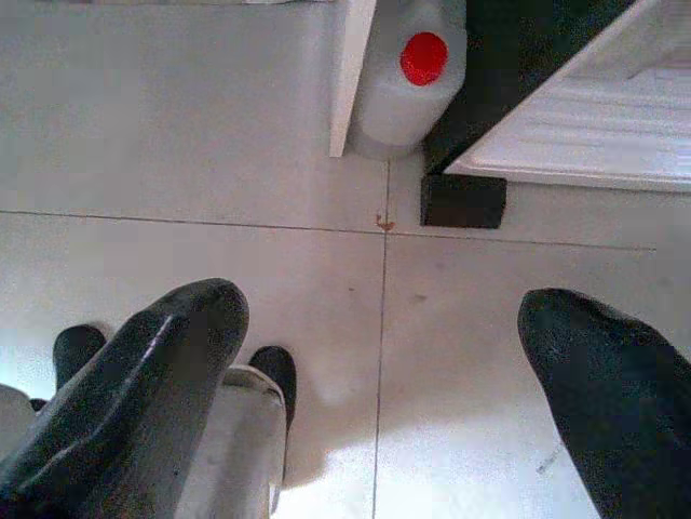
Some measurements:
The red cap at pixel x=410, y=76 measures 4.3 cm across.
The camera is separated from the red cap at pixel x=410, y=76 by 41.3 cm.
